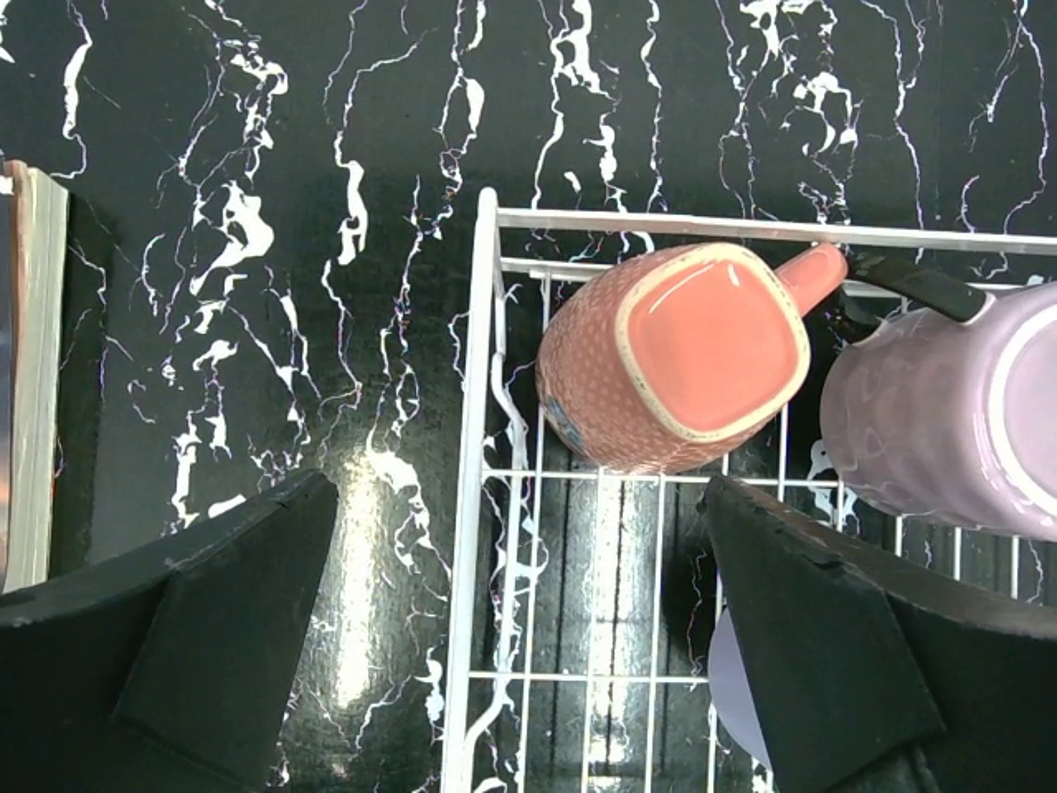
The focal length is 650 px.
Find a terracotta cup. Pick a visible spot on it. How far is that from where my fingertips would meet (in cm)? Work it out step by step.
Where the fingertips would meet: at (522, 486), depth ≈ 14.9 cm
Terracotta cup: at (681, 351), depth ≈ 17.0 cm
Ahead = object depth - fingertip depth = 17.0 - 14.9 = 2.1 cm
Right of the fingertips ≈ 4.1 cm
Down from the fingertips ≈ -3.3 cm
Straight-line distance = sqrt(ahead^2 + right^2 + down^2) = sqrt(2.1^2 + 4.1^2 + (-3.3)^2) = 5.7 cm
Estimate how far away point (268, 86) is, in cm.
31.9
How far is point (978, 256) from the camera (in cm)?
33.1
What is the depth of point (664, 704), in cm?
31.2
